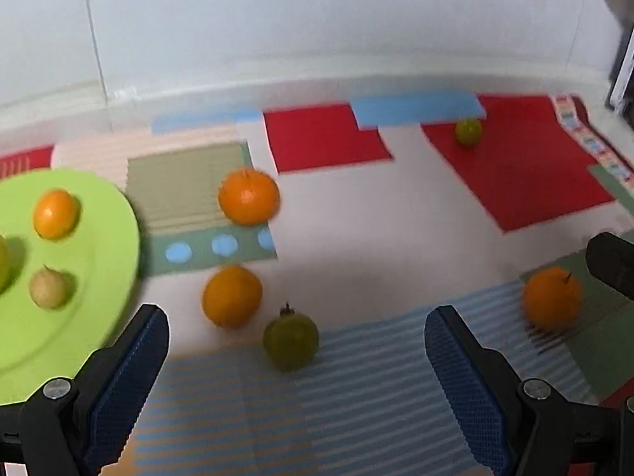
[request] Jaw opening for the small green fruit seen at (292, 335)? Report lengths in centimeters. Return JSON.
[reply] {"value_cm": 2.8}
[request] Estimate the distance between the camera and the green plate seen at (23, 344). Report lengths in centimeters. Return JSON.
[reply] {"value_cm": 18.2}
